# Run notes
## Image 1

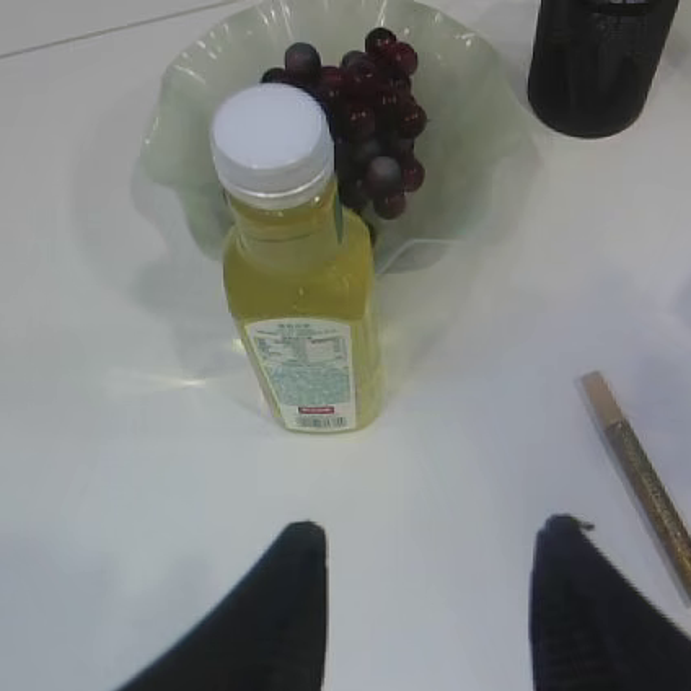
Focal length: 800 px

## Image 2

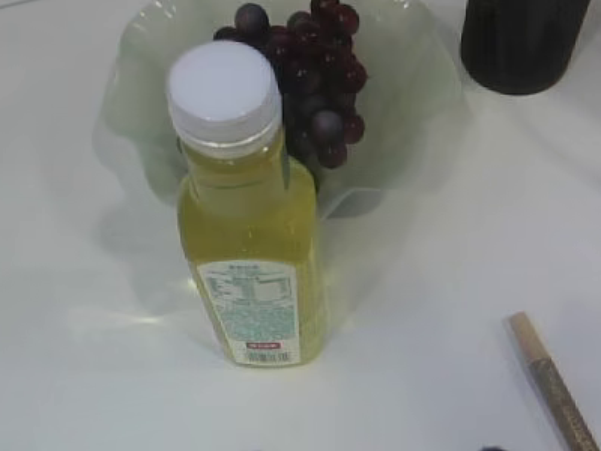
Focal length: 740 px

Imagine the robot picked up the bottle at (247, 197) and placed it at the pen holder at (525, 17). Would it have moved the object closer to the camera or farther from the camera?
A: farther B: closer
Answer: A: farther
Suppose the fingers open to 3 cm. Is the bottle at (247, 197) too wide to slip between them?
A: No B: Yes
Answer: B: Yes
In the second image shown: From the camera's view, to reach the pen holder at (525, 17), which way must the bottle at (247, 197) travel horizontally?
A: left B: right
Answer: B: right
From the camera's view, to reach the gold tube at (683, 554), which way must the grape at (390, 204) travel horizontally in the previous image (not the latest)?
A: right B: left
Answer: A: right
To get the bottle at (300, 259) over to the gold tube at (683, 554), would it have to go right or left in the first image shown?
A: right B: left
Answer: A: right
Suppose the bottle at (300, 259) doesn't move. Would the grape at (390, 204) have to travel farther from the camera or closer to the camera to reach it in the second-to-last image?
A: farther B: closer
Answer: B: closer
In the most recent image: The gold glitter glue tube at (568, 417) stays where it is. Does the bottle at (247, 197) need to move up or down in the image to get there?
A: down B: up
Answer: A: down
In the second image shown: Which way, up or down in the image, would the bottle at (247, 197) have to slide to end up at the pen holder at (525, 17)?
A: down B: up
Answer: B: up
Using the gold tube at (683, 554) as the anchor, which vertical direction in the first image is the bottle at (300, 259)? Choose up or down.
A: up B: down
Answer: A: up
